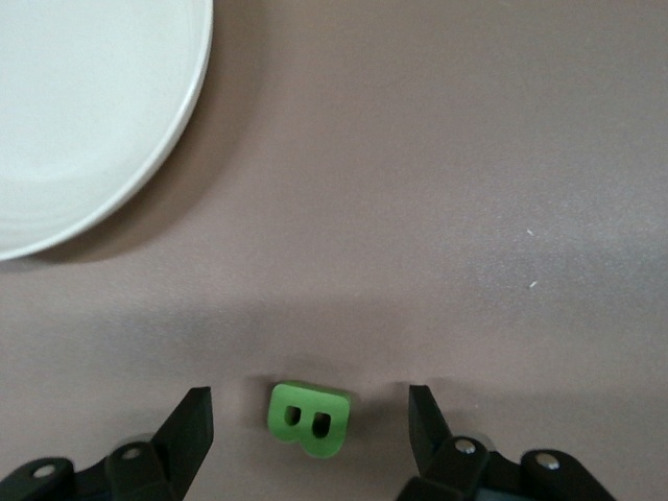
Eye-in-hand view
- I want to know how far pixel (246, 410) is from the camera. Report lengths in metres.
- Around 0.17 m.
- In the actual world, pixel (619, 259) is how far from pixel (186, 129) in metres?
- Straight line: 0.19 m.
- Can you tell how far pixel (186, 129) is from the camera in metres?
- Looks like 0.18 m.
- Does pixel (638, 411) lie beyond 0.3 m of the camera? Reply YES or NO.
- NO
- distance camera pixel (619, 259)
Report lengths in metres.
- 0.15 m, roughly.
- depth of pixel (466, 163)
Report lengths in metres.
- Estimated at 0.16 m.
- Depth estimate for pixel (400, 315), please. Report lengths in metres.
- Approximately 0.16 m.
